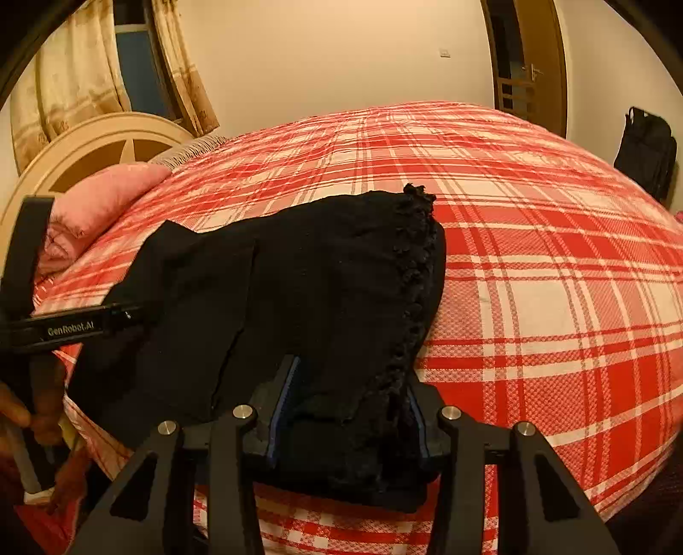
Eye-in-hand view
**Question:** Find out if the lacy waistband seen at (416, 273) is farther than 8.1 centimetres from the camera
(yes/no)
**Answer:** Yes.

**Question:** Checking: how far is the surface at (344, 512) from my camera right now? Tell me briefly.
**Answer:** About 9.2 centimetres from the camera.

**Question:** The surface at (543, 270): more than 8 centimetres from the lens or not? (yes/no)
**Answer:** Yes.

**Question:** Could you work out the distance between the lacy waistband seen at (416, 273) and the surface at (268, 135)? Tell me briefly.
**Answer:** Roughly 103.3 centimetres.

